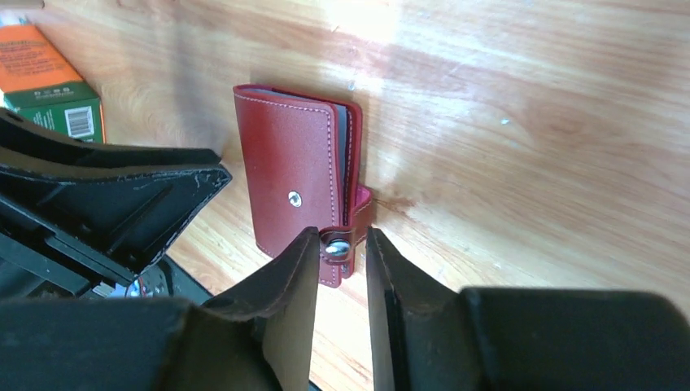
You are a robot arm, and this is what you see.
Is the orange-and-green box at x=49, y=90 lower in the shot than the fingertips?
no
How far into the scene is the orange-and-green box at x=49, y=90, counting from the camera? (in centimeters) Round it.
33
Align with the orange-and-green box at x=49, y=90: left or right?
left
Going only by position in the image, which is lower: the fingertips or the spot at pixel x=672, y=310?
the spot at pixel x=672, y=310
